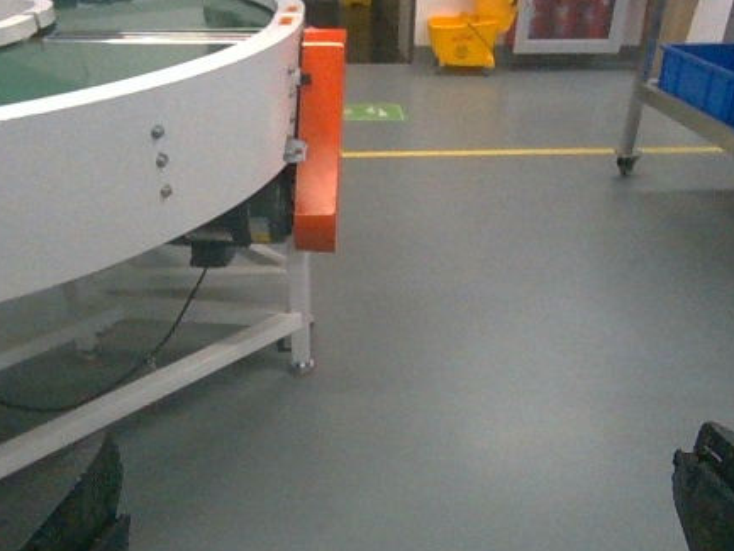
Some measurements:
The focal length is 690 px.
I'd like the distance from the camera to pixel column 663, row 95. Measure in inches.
102.6 in.
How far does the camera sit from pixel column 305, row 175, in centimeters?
133.7 cm.
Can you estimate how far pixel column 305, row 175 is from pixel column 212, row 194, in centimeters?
28.3 cm.
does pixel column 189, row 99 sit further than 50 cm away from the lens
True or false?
True.
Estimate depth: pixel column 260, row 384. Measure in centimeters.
170.0 cm.
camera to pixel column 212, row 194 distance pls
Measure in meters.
1.093 m.
